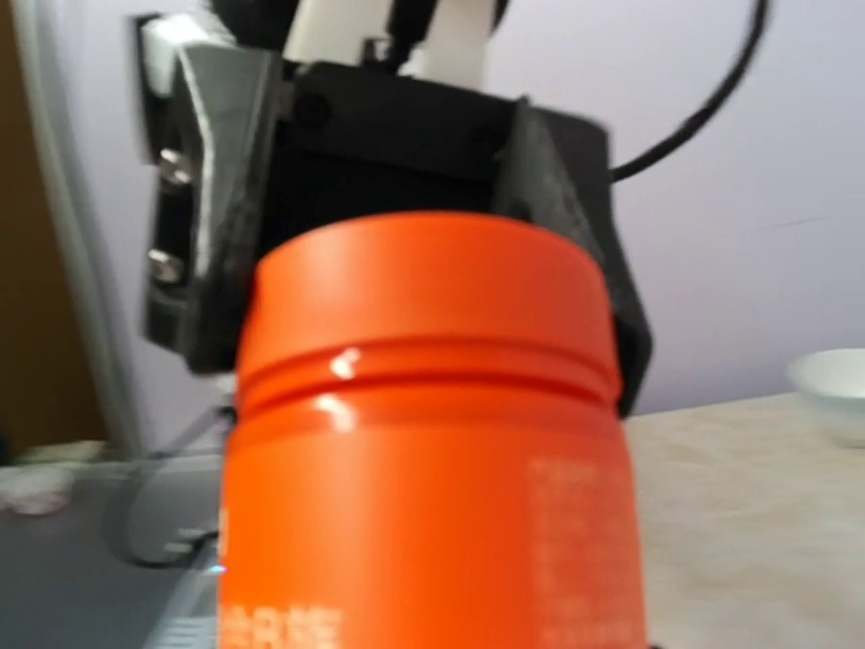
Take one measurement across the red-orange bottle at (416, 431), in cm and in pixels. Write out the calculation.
True span ≈ 4.8 cm
Edges: (237, 431), (621, 431)
Apparent span = 621 - 237 = 384 px
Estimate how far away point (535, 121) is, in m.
0.148
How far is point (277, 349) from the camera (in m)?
0.078
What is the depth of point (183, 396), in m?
0.796
